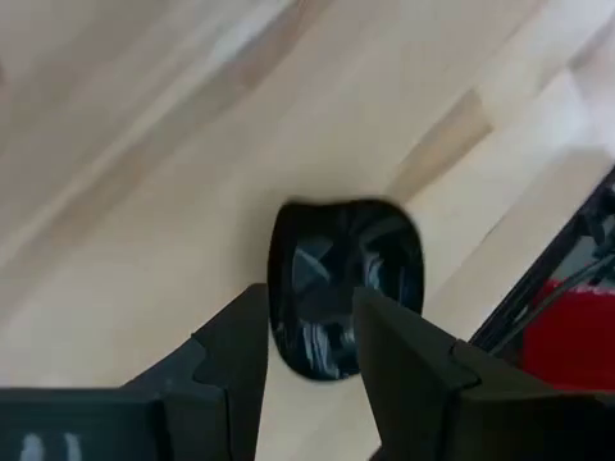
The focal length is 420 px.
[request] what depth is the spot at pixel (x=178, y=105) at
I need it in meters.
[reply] about 0.176 m
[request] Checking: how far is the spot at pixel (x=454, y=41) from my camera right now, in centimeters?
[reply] about 24.3 cm
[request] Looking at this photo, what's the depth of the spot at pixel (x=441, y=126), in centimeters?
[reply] about 25.2 cm
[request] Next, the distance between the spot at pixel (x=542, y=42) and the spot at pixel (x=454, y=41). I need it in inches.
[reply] about 3.1 in
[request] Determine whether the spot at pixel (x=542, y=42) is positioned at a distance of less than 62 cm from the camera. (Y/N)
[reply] Y
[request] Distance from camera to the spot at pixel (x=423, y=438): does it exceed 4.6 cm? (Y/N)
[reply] Y
